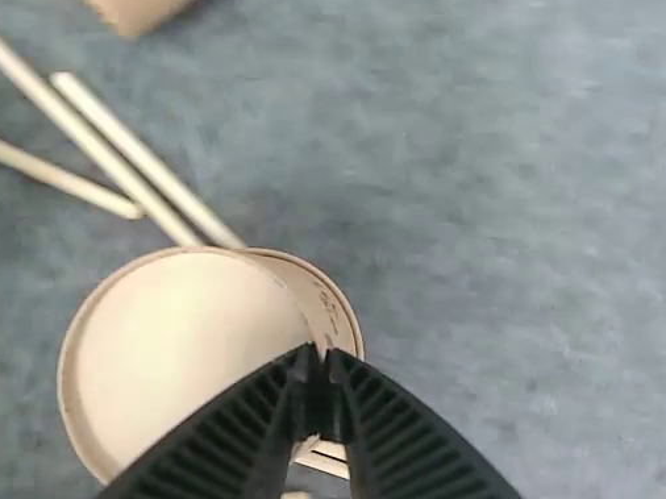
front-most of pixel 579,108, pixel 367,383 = pixel 367,383
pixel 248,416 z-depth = 107 mm
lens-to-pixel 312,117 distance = 235 mm
